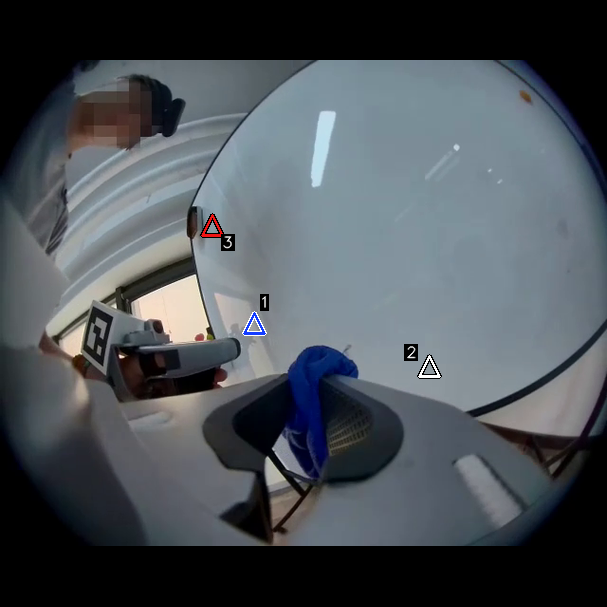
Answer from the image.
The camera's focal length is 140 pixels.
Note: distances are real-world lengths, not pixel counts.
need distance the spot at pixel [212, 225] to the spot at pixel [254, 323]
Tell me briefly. roughly 14.0 inches
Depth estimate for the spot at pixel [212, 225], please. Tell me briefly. Looks like 15.6 inches.
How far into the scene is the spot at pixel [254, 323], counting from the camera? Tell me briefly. Around 13.3 inches.
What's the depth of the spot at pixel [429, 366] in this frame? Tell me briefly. Maybe 5.9 inches.
